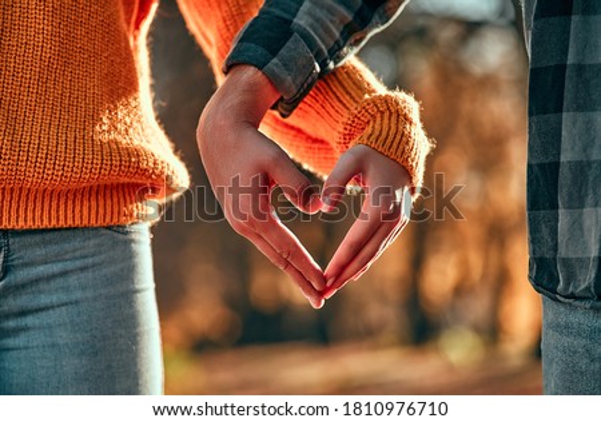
**Question:** Estimate depth: the knit sweater cuff. I need it in meters.
**Answer:** The camera is separated from the knit sweater cuff by 1.021 metres.

